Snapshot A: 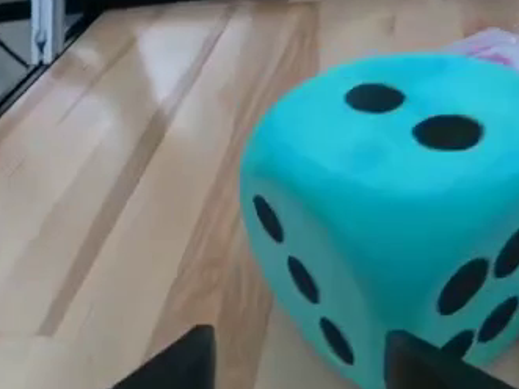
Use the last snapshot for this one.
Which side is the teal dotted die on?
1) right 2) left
1) right
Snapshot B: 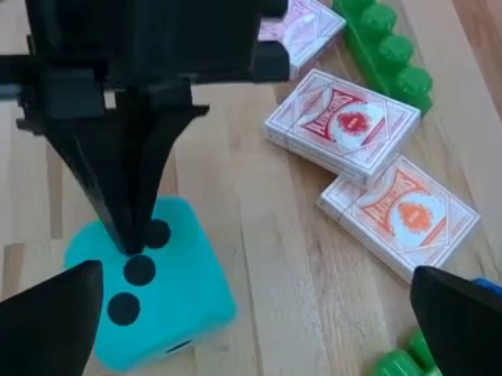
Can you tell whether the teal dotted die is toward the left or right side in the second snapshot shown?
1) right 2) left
2) left
